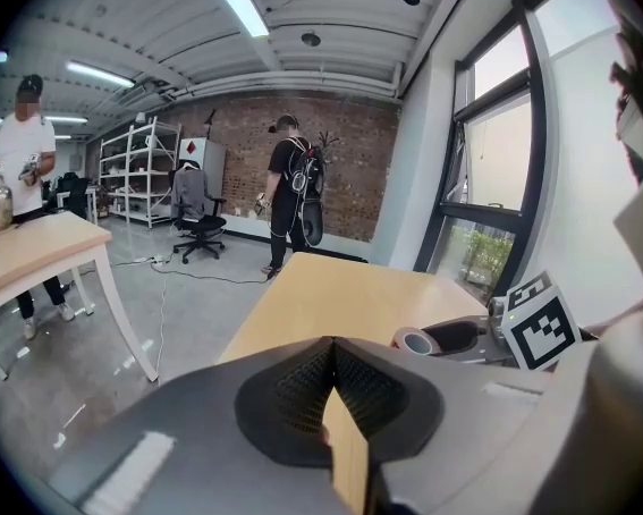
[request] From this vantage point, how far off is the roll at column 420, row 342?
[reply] Somewhere near 8.4 inches.
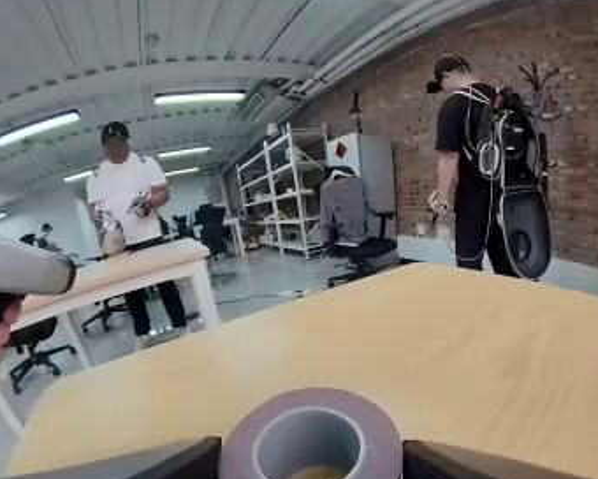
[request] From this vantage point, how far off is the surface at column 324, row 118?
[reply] Somewhere near 163.7 inches.
